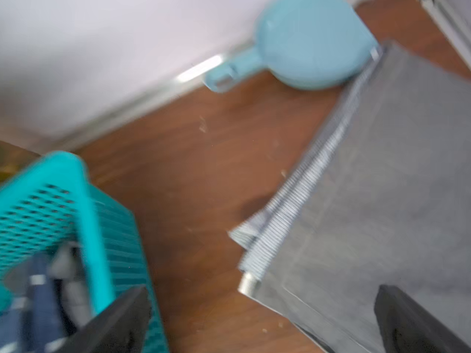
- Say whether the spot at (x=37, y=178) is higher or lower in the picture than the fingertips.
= Higher.
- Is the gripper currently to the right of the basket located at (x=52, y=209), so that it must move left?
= Yes.
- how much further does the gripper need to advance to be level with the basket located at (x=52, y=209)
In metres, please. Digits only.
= 0.149
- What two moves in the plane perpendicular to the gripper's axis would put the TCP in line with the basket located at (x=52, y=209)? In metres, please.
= left 0.206, then down 0.073
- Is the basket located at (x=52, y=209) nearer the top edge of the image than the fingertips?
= Yes.
